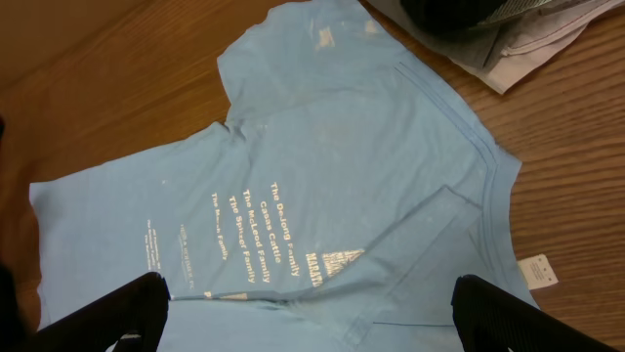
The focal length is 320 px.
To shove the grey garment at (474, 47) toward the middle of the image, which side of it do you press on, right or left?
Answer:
right
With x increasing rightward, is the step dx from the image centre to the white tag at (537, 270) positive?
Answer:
yes
